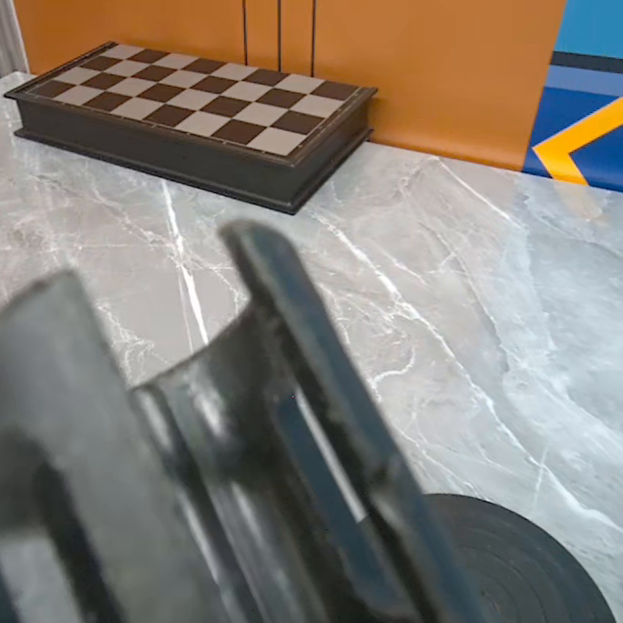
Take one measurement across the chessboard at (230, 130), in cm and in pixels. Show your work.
True size ≈ 32.2 cm
Opposite edges: (18, 87), (348, 154)
Apparent size = sqrt((348 - 18)^2 + (154 - 87)^2) = 337 px
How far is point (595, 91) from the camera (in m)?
0.48
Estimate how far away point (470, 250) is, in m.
0.43
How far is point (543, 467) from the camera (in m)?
0.30
